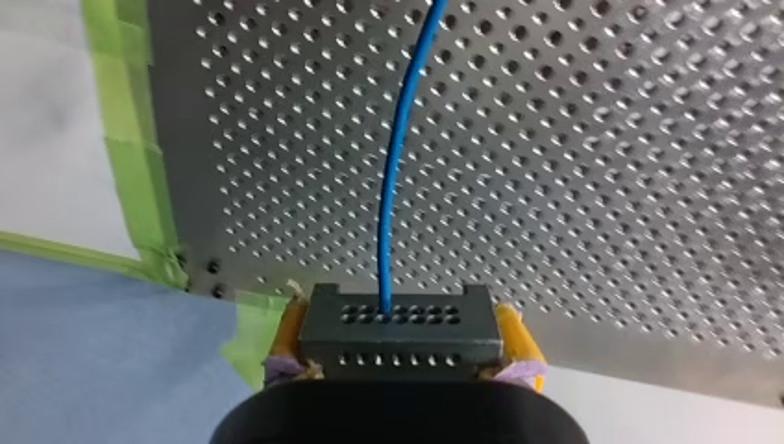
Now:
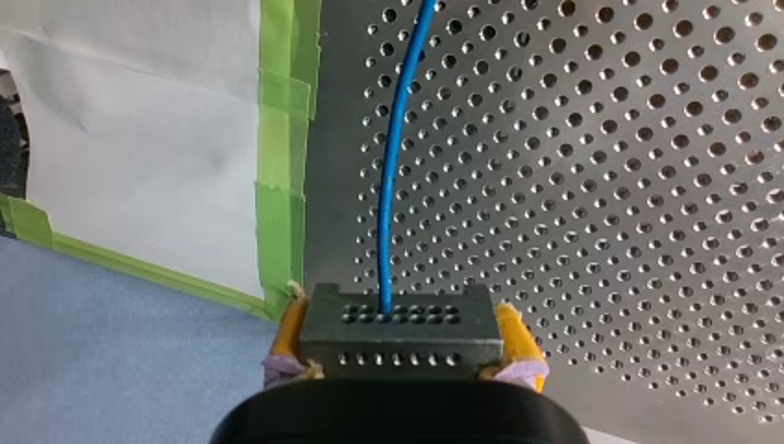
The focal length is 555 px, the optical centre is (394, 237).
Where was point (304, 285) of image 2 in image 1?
[177, 241]
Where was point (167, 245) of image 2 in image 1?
[24, 212]
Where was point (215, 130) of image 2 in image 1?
[48, 83]
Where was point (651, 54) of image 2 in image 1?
out of view
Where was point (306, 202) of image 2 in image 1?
[162, 155]
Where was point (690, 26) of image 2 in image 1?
out of view
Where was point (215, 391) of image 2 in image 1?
[108, 357]
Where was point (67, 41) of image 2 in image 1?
out of view
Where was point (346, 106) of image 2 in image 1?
[183, 48]
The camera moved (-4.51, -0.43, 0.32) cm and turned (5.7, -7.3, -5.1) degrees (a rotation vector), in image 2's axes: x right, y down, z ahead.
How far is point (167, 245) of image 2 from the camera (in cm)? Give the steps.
In image 1: (24, 212)
Lens distortion: small
Without the rotation = (24, 212) rotated by (-5.7, 7.3, 5.1) degrees = (120, 240)
Shift in x = 120 - 167 = -47 px
Pixels from centre = 120 - 394 = -274 px
Depth = (focal length × move right - pixels from centre × move ahead) / shift = (555 × (-4.51) - (-274) × 0.32) / (-47) = (-2503.05 - (-87.68)) / (-47) = -2415.37 / (-47) = 51.4 cm
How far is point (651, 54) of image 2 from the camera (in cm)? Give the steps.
In image 1: out of view, so can't triangulate
Depth ≈ 30.2 cm
